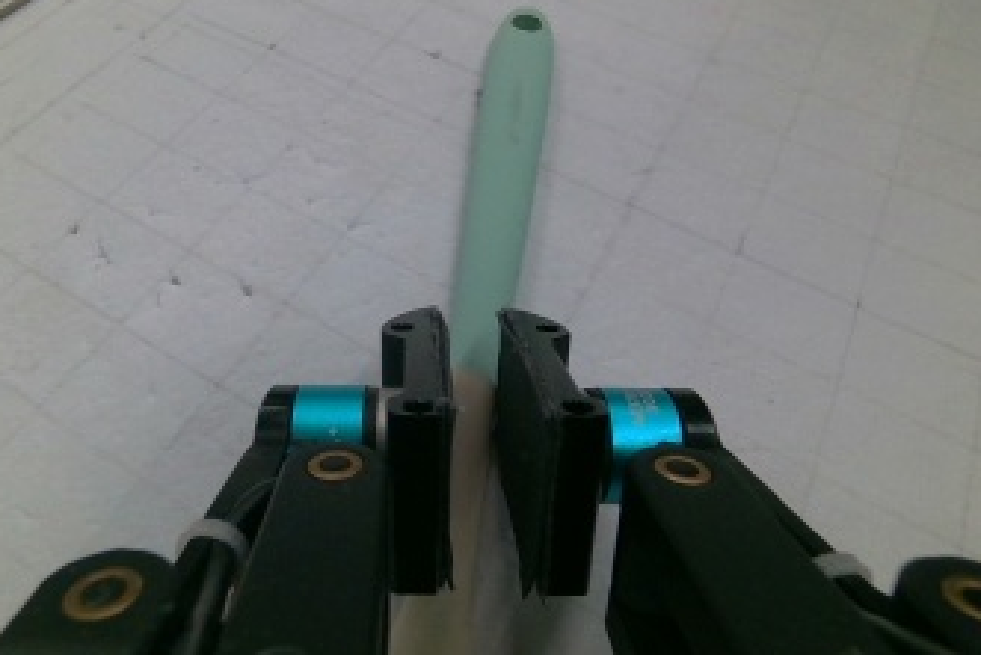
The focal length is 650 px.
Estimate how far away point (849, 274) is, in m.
0.13
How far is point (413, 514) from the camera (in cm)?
7.4
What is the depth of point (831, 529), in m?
0.10
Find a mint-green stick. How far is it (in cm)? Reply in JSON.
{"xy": [517, 63], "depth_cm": 15.5}
